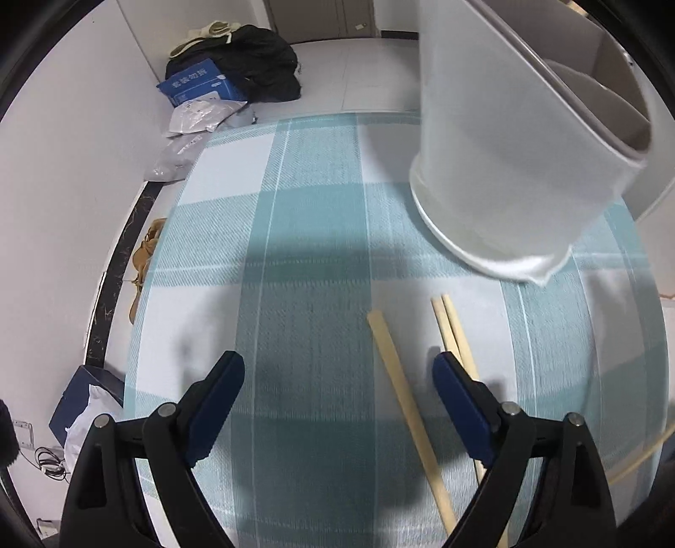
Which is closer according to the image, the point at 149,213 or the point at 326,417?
the point at 326,417

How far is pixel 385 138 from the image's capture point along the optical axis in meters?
0.180

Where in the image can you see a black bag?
(257, 63)

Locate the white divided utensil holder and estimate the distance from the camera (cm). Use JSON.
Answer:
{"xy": [506, 169], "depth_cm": 6.8}

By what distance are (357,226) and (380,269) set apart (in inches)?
1.19

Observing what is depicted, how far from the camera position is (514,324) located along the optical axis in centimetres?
11.6

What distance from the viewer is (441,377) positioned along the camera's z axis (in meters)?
0.099

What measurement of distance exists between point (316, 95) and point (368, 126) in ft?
3.576

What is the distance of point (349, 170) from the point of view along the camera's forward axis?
6.60 inches

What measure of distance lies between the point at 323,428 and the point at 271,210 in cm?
13.2

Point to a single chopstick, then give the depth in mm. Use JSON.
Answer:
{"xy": [403, 401], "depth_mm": 110}

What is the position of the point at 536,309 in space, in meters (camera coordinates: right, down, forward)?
(0.114, 0.012, 0.116)

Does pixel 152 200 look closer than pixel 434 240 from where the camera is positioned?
No

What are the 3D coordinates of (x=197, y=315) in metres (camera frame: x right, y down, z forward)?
(-0.082, 0.016, 0.137)

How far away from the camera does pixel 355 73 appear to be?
103.7 centimetres

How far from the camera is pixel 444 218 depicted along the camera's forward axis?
119 millimetres

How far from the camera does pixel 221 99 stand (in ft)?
2.616

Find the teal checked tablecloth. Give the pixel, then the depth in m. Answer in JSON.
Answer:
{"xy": [304, 253], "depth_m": 0.145}

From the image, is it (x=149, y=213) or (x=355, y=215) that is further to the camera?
(x=149, y=213)

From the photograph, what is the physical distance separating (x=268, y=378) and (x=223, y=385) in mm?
34

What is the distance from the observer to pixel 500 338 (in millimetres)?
114

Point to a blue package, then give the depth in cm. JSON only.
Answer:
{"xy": [198, 84], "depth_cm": 70.8}
